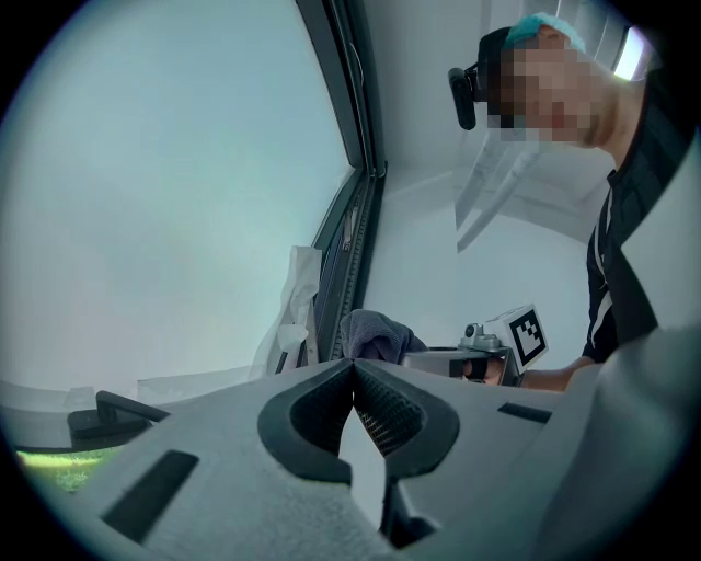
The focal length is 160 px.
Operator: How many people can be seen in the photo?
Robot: One person can be seen.
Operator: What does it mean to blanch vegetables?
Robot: It means boiling them briefly and then cooling them quickly in ice water.
Operator: Say whether the cloth at (372, 332) is located less than 7.1 cm from the camera that shot this.
Robot: no
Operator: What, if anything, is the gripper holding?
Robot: The gripper isn't holding anything.
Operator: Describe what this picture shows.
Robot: A fisheye view past a gripper's dark jaws shows a large pale window, a bunched-up cloth, and a person in dark clothing with a device on their head, holding some equipment.
Operator: Please estimate how far the cloth at (372, 332) lies from the surface at (462, 375). Give it in cm. Round it.
Robot: Straight line: 12 cm.
Operator: depth of the surface at (257, 139)
Give it in cm. Round it.
Robot: About 21 cm from the camera.
Operator: Tell me how far into the scene the surface at (334, 306) sits, measured from the camera. Give it in cm. Round it.
Robot: 45 cm.
